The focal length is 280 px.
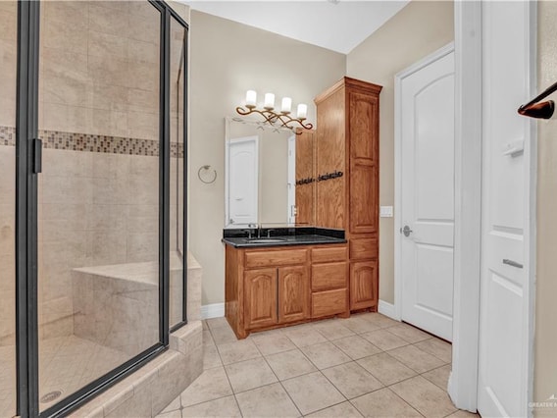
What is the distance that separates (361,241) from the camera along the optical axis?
9.34 ft

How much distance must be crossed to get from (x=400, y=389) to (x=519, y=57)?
175 centimetres

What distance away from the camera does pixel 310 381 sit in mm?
1711

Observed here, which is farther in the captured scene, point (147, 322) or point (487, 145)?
point (147, 322)

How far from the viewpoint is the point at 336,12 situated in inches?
107

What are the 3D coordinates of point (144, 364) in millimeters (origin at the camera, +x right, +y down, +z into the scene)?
(-720, 835, 1459)

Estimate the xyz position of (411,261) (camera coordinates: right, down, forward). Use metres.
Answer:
(1.23, 0.49, 2.60)

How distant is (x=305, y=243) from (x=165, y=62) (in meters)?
1.79

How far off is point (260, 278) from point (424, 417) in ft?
4.52

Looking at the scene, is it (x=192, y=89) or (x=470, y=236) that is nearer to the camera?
(x=470, y=236)

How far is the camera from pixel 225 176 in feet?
9.15

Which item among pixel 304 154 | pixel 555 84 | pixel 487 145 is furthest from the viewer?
pixel 304 154

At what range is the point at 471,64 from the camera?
4.70 feet

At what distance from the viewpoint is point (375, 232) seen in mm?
2916

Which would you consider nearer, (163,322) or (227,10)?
(163,322)

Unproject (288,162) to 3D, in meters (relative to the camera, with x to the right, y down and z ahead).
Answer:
(0.11, -0.51, 3.02)

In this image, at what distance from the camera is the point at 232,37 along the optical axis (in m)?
2.86

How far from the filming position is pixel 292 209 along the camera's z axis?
9.97ft

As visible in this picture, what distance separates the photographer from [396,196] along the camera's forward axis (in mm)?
2711

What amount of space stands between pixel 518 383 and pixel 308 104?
2921 mm

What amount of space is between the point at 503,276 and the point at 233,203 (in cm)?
218

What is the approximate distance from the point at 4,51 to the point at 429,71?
2824mm

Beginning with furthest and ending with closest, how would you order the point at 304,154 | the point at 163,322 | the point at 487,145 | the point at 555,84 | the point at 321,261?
the point at 304,154
the point at 321,261
the point at 163,322
the point at 487,145
the point at 555,84
